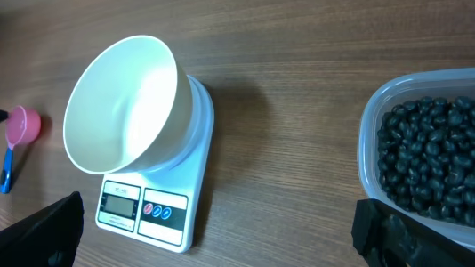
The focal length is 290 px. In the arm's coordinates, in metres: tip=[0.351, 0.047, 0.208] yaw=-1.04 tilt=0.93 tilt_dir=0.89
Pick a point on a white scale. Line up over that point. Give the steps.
White scale: at (148, 205)
Going straight down, the gripper lands at: (320, 228)
Gap right in the picture ≈ -0.197 m
Gap up in the picture ≈ 0.025 m
Picture right, in the arm's axes = (cos(yaw), sin(yaw)) = (cos(-1.04), sin(-1.04)) = (0.506, -0.862)
Picture up, in the arm's axes = (-sin(yaw), cos(yaw)) = (0.862, 0.506)
Move = gap right * picture right + gap up * picture up = -0.197 * (0.506, -0.862) + 0.025 * (0.862, 0.506) = (-0.078, 0.182) m
New position = tip + move = (0.351, 0.047) + (-0.078, 0.182) = (0.273, 0.229) m
Length of the move = sqrt((-0.078)^2 + 0.182^2) = 0.198 m
Already lined up (within 0.02 m)? 0.198 >= 0.02, so no
